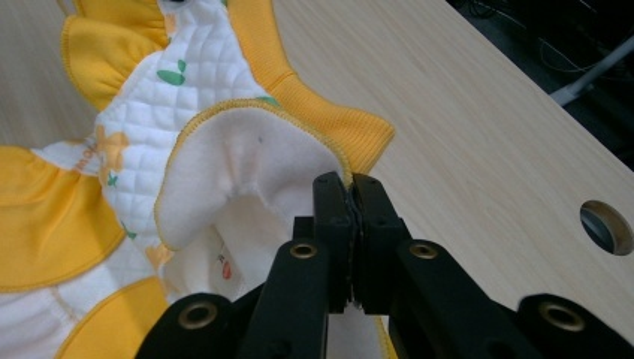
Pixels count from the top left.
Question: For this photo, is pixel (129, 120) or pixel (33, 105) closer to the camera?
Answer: Pixel (129, 120).

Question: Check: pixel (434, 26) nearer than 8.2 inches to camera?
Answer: No.

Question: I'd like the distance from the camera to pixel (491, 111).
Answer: 12.4 inches.

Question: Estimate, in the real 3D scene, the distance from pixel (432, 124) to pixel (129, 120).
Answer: 9.4 inches.

